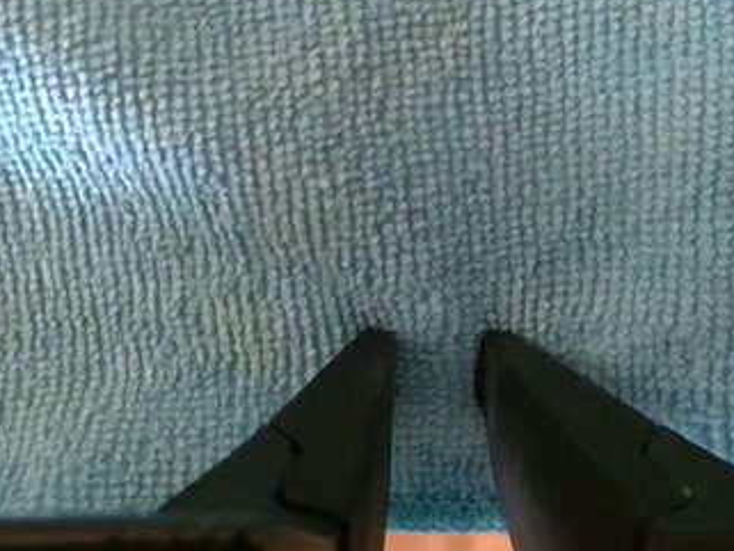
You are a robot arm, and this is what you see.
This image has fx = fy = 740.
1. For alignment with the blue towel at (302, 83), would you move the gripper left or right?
left
